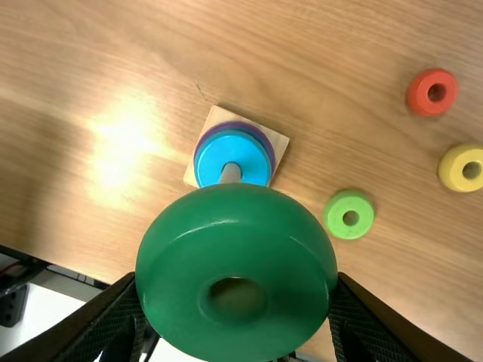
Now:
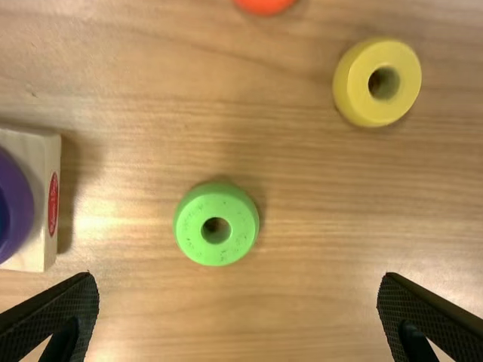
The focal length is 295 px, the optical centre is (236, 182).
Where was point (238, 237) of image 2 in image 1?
[361, 226]
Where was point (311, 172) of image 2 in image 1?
[408, 204]
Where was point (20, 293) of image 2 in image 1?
hidden
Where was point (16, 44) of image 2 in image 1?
[286, 86]
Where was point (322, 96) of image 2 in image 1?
[431, 165]
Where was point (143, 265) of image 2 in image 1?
hidden
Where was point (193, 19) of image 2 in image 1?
[381, 103]
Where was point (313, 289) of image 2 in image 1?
[381, 274]
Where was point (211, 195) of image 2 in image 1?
[357, 198]
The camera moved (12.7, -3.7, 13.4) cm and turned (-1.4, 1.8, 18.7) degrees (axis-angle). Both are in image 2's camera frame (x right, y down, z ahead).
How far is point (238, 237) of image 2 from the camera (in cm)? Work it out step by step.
Match in image 1: (361, 226)
Lens distortion: small
Corrected for the turn = (361, 226) rotated by (1.4, -1.8, -18.7) degrees = (356, 178)
Parallax in x = 356 − 238 = 118 px
Pixels from centre = 356 − 236 = 120 px
Depth = (focal length × move right − pixels from centre × move ahead) / parallax = (295 × 12.7 − 120 × 13.4) / 118 = (3746.5 − 1608) / 118 = 2138.5 / 118 = 18.1 cm
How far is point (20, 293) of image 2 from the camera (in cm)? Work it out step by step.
Match in image 1: hidden, so can't triangulate
Depth by eye ≈ 19.8 cm
